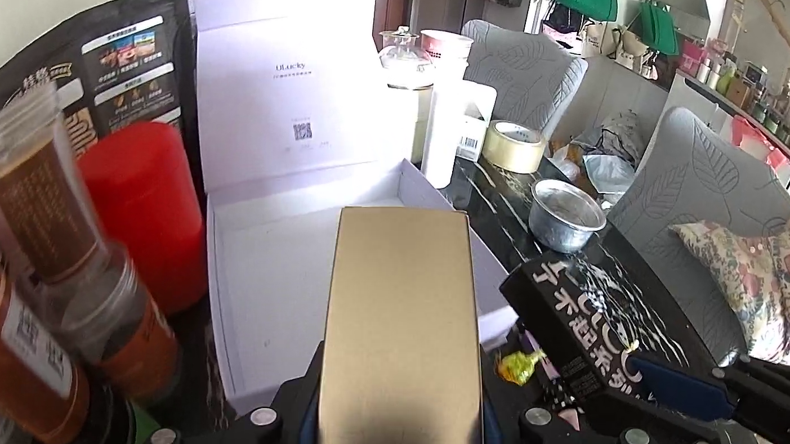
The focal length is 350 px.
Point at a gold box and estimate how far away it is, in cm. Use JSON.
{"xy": [399, 430], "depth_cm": 8.2}
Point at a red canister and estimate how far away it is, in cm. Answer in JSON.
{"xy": [137, 173], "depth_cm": 18.0}
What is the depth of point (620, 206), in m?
0.571
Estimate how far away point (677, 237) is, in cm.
45.8
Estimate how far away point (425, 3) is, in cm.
275.7
